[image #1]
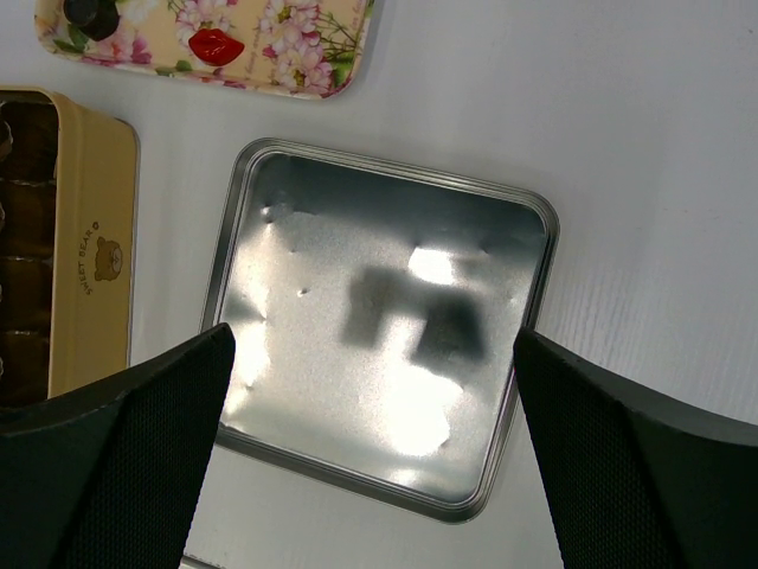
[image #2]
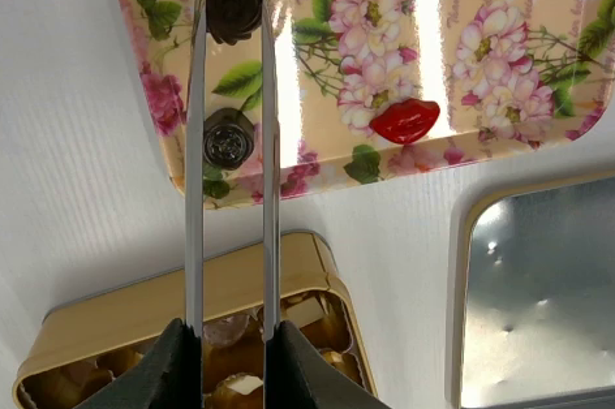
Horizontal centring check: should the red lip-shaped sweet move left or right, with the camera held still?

left

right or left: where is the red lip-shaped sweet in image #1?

left

